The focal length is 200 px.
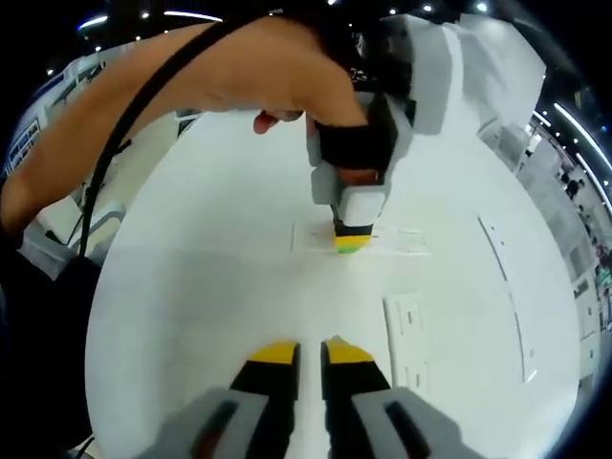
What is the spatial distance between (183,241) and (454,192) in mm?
402

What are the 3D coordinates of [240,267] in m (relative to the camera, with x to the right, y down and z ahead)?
(-0.060, 0.022, 0.171)

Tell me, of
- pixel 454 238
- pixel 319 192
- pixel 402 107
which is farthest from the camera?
pixel 454 238

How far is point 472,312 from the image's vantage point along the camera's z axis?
0.513ft

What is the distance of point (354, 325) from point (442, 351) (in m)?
0.093

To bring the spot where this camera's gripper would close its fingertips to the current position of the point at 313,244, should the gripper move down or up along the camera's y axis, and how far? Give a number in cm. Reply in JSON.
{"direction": "up", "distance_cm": 5.3}

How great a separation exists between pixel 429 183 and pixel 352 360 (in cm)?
30.2

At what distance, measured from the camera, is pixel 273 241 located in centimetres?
18.9

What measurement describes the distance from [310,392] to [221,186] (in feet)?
0.774

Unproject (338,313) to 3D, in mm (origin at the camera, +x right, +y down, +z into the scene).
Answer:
(25, 57, 155)

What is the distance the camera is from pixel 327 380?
2.98 inches

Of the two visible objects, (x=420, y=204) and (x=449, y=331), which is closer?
(x=449, y=331)

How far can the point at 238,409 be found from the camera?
4.9 cm

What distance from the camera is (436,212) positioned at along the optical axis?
0.776 feet

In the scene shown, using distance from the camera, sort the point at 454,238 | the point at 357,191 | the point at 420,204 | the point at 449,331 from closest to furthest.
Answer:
1. the point at 357,191
2. the point at 449,331
3. the point at 454,238
4. the point at 420,204

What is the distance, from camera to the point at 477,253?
20.3 centimetres

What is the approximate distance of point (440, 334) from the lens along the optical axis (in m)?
0.145

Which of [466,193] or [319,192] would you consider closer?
[319,192]

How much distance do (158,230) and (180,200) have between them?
0.049 metres

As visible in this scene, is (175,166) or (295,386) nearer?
(295,386)

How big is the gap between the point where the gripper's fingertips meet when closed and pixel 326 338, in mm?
24

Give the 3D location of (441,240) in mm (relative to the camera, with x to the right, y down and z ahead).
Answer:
(163, -2, 209)

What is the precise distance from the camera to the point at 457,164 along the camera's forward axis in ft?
1.139

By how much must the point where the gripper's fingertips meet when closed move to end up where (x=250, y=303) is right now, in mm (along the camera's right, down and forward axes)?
(-58, -6, 26)

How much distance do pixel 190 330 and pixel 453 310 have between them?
24.5cm

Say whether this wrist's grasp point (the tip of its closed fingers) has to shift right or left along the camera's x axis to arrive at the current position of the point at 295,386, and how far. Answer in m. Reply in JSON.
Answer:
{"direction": "left", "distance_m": 0.017}

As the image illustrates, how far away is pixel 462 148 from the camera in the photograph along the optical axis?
1.417 ft
